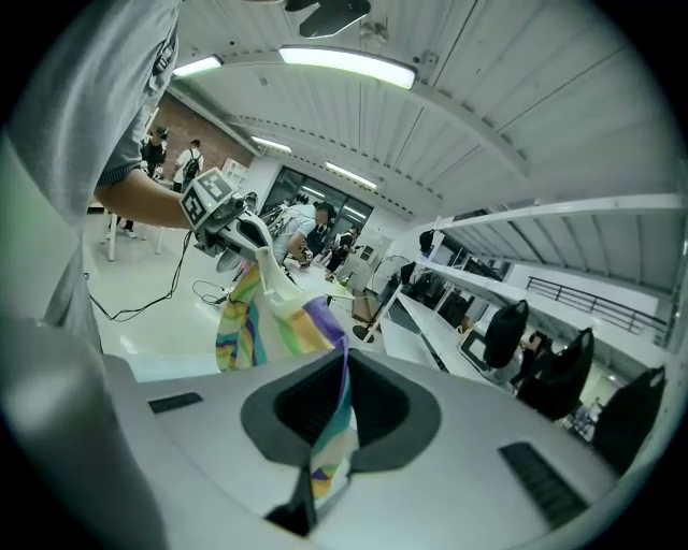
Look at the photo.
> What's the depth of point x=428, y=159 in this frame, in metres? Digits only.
1.928
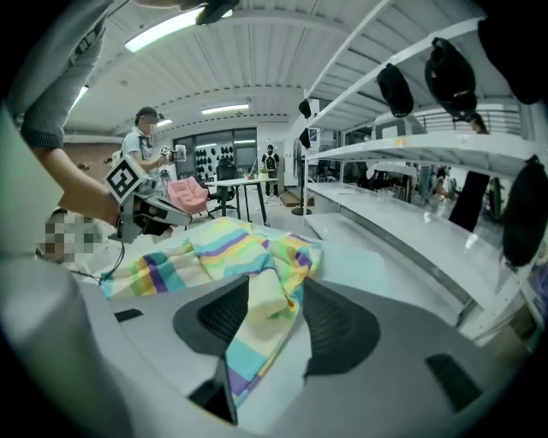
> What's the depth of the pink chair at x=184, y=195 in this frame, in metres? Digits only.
2.128
